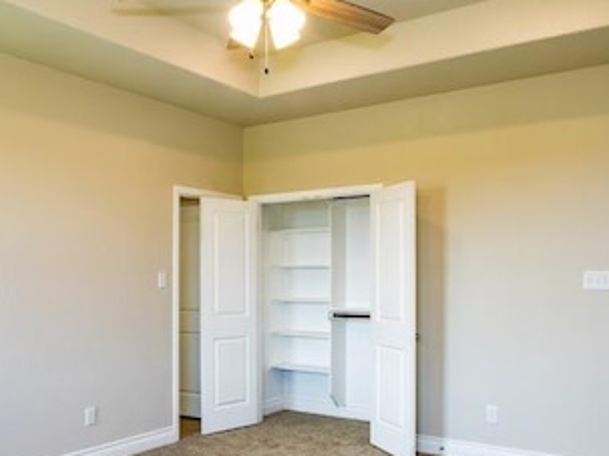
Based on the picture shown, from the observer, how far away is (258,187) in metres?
5.90

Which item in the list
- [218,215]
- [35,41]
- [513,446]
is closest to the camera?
[35,41]

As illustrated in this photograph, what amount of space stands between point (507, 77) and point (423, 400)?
2437mm

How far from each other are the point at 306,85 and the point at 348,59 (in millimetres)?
383

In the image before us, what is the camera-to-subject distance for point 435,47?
430 centimetres

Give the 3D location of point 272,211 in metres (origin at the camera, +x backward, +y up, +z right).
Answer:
(-6.28, 0.15, -0.34)

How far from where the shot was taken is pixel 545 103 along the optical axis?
4.58 meters

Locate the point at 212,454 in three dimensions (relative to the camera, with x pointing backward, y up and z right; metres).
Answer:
(-4.55, -1.71, -0.70)

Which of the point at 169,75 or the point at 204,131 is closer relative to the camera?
the point at 169,75

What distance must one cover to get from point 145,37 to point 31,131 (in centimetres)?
96

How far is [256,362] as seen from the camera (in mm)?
5535

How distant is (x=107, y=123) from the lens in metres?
4.58

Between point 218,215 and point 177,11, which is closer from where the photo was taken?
point 177,11

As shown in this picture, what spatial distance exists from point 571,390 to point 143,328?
3.08 metres

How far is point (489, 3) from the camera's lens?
414 cm

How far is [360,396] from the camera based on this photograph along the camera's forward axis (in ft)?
18.9

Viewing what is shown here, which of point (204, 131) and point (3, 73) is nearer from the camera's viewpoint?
point (3, 73)

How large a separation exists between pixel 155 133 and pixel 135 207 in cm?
65

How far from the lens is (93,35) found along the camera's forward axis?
3.72 meters

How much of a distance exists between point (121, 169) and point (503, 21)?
109 inches

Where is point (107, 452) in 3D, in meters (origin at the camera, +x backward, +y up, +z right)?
(-4.33, -1.63, -1.43)

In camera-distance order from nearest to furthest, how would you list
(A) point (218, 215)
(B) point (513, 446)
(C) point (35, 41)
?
(C) point (35, 41) → (B) point (513, 446) → (A) point (218, 215)

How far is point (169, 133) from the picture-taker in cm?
513
